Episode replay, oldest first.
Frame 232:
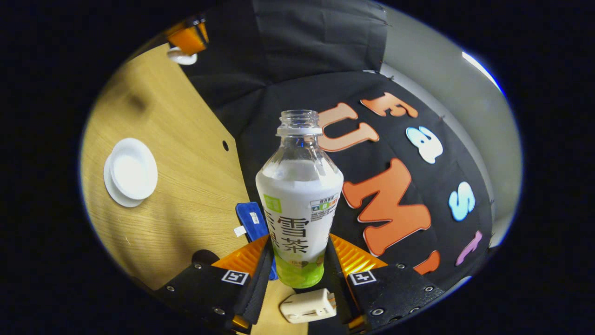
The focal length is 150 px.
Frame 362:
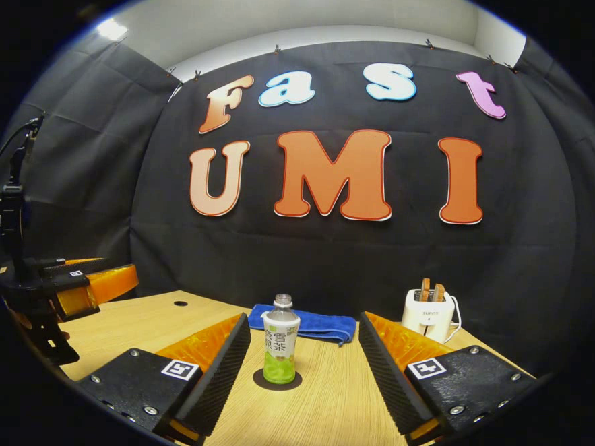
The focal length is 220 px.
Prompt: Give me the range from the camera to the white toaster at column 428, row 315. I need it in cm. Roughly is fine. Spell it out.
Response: Thirty-three centimetres.

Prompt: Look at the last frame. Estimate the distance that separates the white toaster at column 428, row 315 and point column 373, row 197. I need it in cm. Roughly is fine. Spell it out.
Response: Thirty-six centimetres.

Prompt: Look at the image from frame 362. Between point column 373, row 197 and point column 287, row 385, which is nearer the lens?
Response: Point column 287, row 385.

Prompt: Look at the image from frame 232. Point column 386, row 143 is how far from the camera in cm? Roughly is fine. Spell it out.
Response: Fifty-six centimetres.

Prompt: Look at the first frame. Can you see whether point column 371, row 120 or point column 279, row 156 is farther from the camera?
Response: Point column 371, row 120.

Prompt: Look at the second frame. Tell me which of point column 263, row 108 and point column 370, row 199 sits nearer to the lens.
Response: Point column 370, row 199.

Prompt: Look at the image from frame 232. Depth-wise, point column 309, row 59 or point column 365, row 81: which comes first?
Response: Point column 309, row 59.

